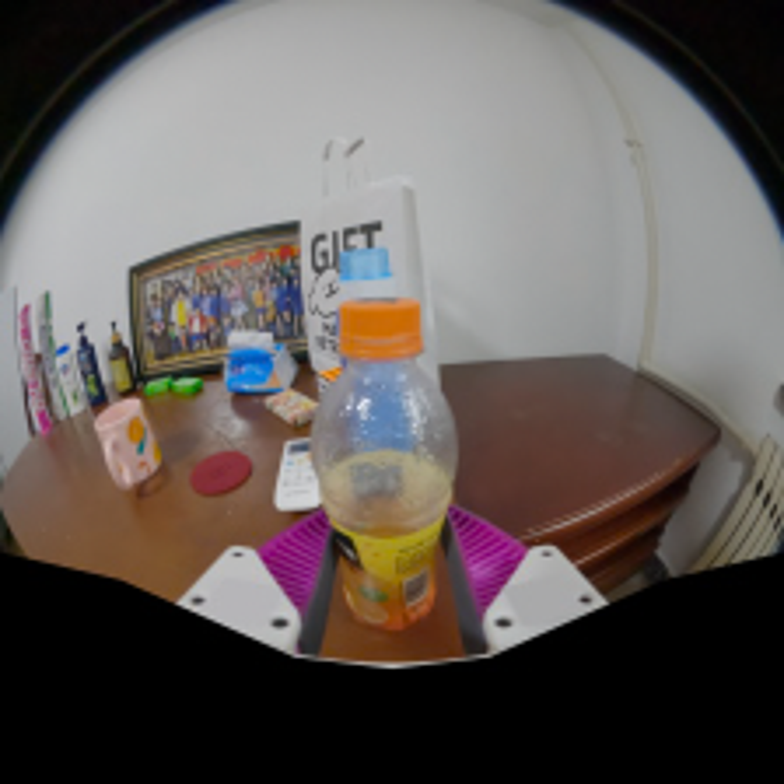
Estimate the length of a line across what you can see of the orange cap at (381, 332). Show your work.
Physical span ≈ 1.7 cm
Edges: (381, 302), (381, 358)
Span in pixels = 358 − 302 = 56 px
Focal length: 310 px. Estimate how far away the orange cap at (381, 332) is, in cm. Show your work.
Depth = focal length × physical span ÷ span in pixels = 310 × 1.7 ÷ 56 = 9.4 cm
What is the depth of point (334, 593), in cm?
19.9
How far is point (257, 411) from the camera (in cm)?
50.3
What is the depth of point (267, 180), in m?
0.620
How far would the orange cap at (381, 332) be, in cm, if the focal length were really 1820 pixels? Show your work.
Depth = focal length × physical span ÷ span in pixels = 1820 × 1.7 ÷ 56 = 55.2 cm
